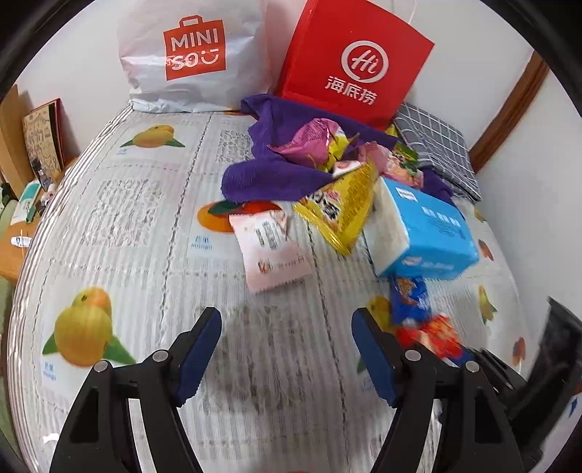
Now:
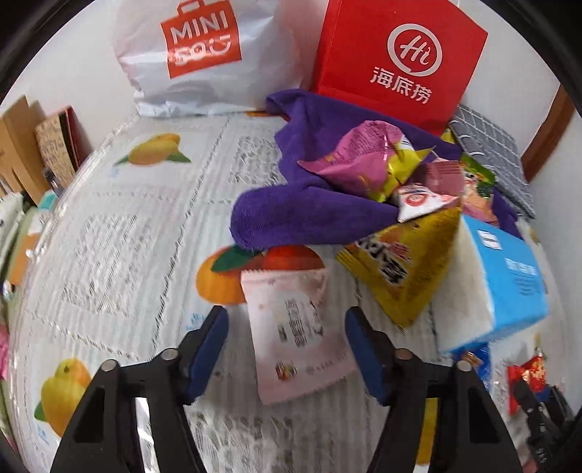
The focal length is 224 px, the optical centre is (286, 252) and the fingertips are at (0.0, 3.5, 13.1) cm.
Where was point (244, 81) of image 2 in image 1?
[224, 86]
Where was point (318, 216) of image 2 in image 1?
[280, 180]
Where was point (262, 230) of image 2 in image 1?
[242, 190]
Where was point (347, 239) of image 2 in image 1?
[299, 196]
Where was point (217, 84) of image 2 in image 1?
[203, 88]
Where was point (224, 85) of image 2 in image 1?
[208, 89]
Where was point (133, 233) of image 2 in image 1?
[146, 190]
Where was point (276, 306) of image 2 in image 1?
[256, 227]
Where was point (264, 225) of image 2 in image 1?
[244, 186]
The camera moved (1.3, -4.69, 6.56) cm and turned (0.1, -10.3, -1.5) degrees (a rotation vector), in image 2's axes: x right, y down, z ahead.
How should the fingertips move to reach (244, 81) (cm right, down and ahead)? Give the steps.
In image 1: (224, 86)
Lens distortion: too large to triangulate
Depth by eye ~ 20.5 cm
Right of the camera ~ -4.9 cm
Down from the camera ~ -20.3 cm
Offset = (right, down, depth) - fingertips = (-4.9, -20.3, 20.5) - (0.0, 3.5, 13.1) = (-4.9, -23.8, 7.4) cm
Would closing now pinch that exact spot? no
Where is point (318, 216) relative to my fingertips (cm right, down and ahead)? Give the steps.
In image 1: (280, 180)
Lens distortion: too large to triangulate
Depth by eye ~ 13.6 cm
Right of the camera = (x - centre x) * depth / focal length = (318 - 286) * 13.6 / 224 = 1.9 cm
Down from the camera = (y - centre y) * depth / focal length = (216 - 252) * 13.6 / 224 = -2.2 cm
Offset = (right, down, depth) - fingertips = (1.9, -2.2, 13.6) - (0.0, 3.5, 13.1) = (1.9, -5.7, 0.5) cm
Would closing now pinch that exact spot? no
